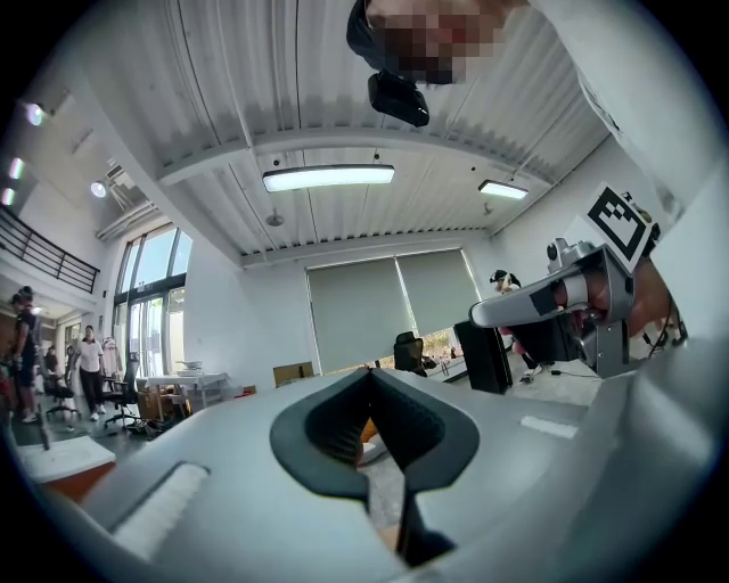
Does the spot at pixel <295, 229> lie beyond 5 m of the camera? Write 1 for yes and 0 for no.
0

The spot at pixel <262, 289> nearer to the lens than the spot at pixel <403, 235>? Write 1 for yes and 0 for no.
1

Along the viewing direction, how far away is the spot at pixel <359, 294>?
about 2.93 m

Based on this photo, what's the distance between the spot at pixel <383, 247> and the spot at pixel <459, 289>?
about 1.83 m

